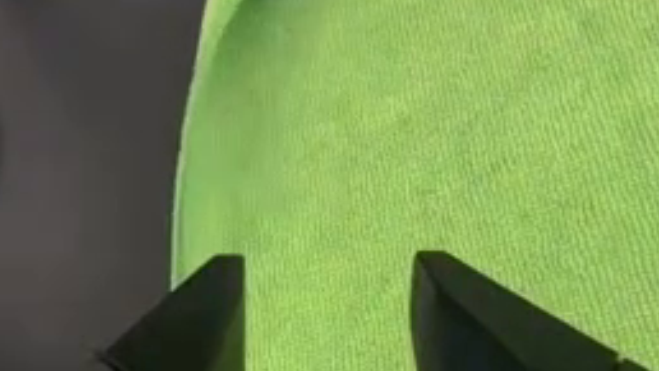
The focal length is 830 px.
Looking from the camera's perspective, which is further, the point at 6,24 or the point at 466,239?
the point at 6,24

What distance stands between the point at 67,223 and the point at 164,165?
1.86 inches

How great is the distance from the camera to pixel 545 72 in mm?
255

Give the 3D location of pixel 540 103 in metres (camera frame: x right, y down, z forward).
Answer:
(0.062, -0.025, 0.253)

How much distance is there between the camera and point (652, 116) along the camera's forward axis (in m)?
0.238

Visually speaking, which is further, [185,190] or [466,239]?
[185,190]

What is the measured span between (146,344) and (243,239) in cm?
20.4

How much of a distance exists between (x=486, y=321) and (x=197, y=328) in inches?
1.12

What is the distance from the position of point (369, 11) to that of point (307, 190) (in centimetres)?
6.6

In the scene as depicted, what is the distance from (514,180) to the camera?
0.816 feet

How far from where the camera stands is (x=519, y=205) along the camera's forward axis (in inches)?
9.66

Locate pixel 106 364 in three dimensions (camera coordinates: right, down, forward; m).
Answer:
(-0.020, 0.016, 0.071)

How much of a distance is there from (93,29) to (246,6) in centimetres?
7.6

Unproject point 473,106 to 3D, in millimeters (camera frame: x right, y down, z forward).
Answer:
(44, -25, 261)

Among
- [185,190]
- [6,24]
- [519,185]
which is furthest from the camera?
[6,24]

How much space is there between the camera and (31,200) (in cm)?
32.6

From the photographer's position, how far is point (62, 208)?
0.318 meters

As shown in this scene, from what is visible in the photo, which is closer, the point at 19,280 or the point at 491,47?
the point at 491,47

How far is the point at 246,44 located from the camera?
30.7 centimetres

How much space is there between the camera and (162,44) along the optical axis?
0.324m

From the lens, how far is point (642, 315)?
0.732 ft

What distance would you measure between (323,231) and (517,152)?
0.065 metres

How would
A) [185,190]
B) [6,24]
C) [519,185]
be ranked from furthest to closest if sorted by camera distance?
[6,24] > [185,190] > [519,185]
